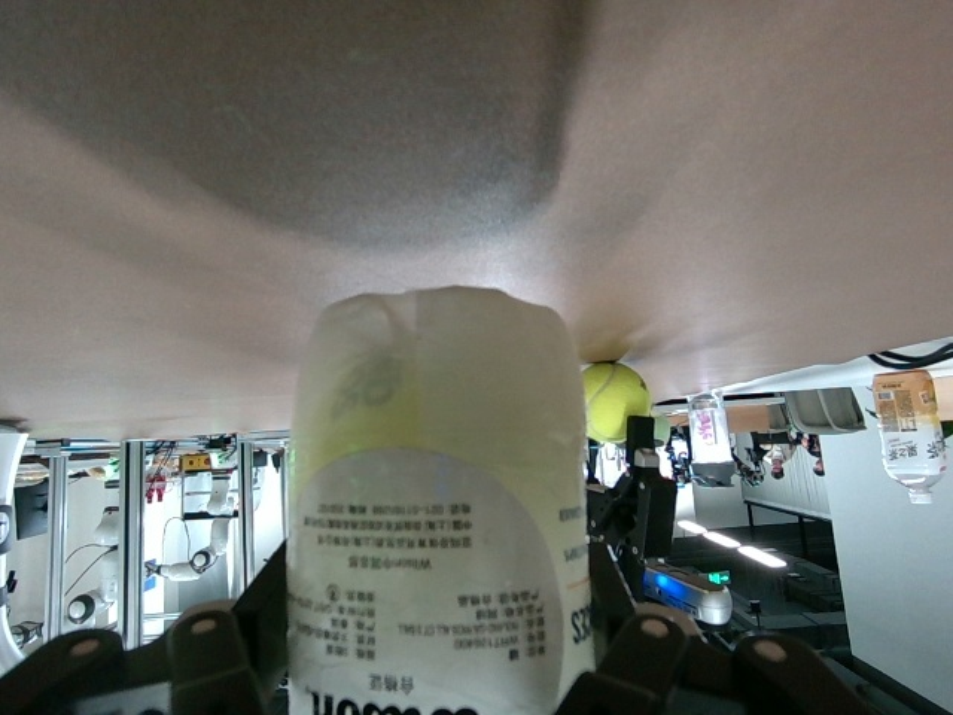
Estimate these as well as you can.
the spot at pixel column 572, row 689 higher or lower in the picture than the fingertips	lower
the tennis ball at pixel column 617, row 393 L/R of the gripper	right
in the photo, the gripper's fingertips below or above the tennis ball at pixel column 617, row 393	below
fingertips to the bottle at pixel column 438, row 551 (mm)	58
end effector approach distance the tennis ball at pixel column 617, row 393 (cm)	29.4
